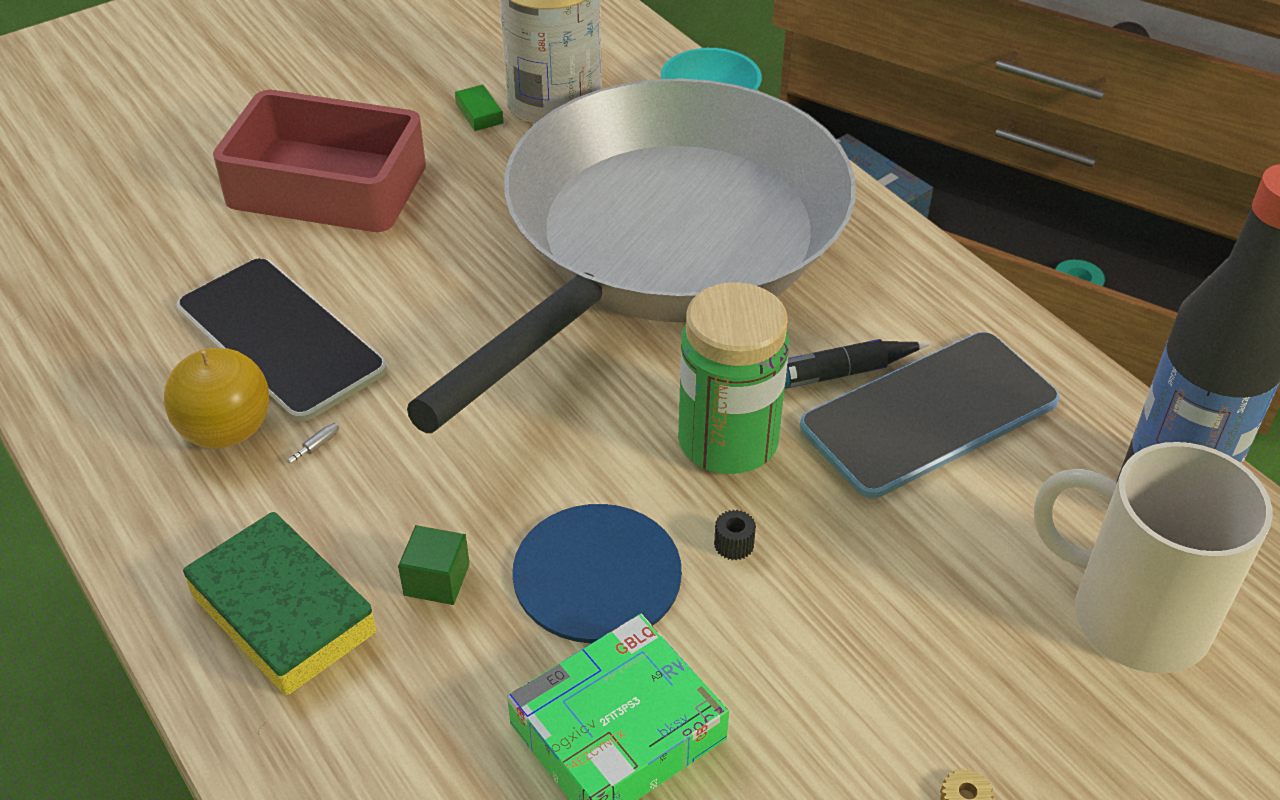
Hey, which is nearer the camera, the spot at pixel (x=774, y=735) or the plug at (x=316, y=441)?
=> the spot at pixel (x=774, y=735)
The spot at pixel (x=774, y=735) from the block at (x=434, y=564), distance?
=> around 20 cm
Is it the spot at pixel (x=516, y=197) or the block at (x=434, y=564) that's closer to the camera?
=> the block at (x=434, y=564)
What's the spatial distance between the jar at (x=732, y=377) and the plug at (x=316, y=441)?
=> around 26 cm
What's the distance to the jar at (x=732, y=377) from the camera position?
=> around 81 cm
